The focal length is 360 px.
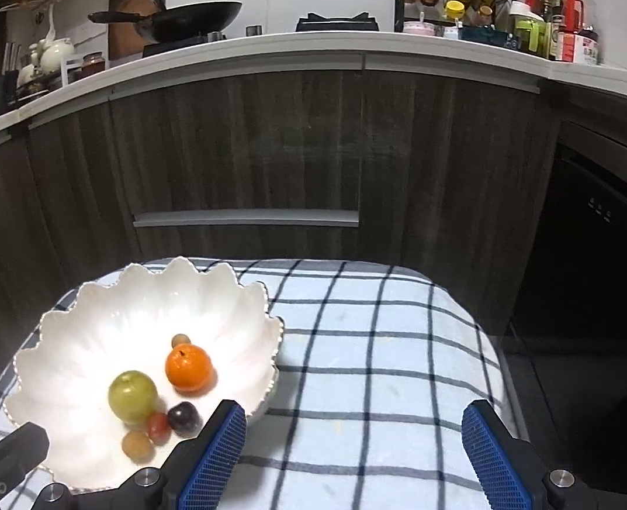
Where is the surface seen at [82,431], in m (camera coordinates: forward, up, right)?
(0.257, -0.153, -0.225)

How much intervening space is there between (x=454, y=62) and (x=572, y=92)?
0.759 ft

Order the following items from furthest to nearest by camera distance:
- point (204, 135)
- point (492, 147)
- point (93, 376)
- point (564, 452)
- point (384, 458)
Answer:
1. point (204, 135)
2. point (492, 147)
3. point (564, 452)
4. point (93, 376)
5. point (384, 458)

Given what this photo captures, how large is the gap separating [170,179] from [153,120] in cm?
15.1

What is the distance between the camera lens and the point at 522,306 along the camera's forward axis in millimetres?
729

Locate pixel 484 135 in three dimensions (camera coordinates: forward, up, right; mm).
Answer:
(639, 252, 333)

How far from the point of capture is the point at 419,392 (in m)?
0.294

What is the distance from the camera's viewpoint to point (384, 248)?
808 millimetres

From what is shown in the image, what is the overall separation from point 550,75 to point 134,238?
1.039 meters

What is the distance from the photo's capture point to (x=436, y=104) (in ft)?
2.066

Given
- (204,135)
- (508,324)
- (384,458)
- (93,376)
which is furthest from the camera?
(508,324)

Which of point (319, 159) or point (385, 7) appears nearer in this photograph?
point (319, 159)

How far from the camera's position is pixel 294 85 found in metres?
0.656

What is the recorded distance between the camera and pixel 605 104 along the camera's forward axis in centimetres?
39.5

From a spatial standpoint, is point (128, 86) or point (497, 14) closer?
point (128, 86)

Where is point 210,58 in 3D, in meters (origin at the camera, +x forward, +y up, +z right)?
(0.623, 0.396, -0.212)

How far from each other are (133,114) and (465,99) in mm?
713

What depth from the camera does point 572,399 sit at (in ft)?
1.547

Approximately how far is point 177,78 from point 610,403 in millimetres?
987

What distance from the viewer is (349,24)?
0.742m

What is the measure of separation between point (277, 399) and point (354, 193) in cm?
53.2

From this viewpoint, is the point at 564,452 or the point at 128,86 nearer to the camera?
the point at 564,452

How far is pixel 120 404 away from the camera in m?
0.252
